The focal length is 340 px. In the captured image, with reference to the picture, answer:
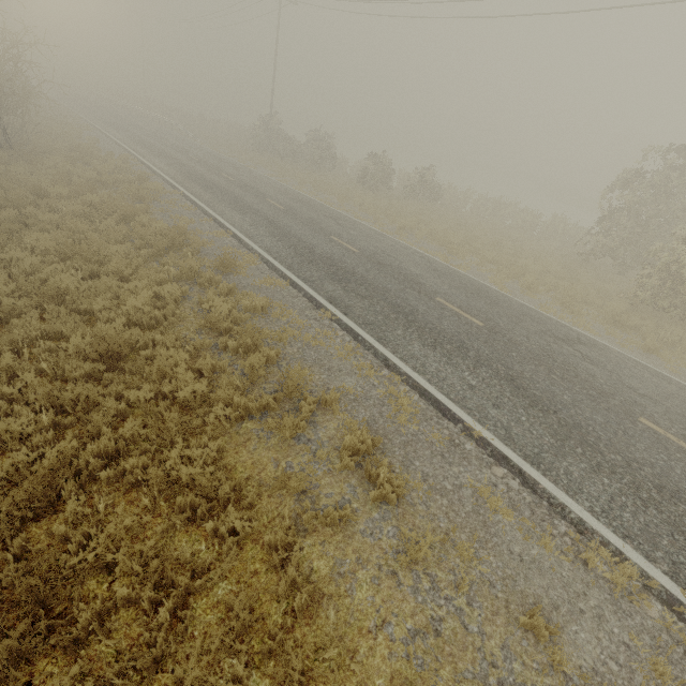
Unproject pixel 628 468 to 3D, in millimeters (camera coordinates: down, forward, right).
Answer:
(2275, 6195, 5160)

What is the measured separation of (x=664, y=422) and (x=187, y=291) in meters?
11.6

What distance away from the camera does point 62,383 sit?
20.0 feet

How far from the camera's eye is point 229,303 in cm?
800

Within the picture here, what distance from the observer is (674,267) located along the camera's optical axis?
38.9 ft

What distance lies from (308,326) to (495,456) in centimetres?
511

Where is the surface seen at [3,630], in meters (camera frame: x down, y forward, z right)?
(2.61, 3.11, -3.08)

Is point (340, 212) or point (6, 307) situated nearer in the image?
point (6, 307)

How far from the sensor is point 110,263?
8.75 m

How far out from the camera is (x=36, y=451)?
457cm

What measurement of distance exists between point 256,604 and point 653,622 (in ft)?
16.3

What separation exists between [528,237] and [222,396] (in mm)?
24348

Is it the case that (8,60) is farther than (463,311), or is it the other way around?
(8,60)

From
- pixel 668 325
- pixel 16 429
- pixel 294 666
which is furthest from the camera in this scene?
pixel 668 325

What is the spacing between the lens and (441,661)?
3658 mm

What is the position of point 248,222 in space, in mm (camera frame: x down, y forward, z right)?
(-5062, 14398, -3982)

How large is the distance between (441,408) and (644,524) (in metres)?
3.47

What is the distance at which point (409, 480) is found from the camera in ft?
17.9

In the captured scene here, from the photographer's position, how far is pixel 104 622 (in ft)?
11.8

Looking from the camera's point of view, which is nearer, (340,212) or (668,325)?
(668,325)

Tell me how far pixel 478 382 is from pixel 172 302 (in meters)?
7.47

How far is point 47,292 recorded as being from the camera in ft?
24.5

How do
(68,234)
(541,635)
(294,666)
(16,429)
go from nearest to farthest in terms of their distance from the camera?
(294,666), (541,635), (16,429), (68,234)
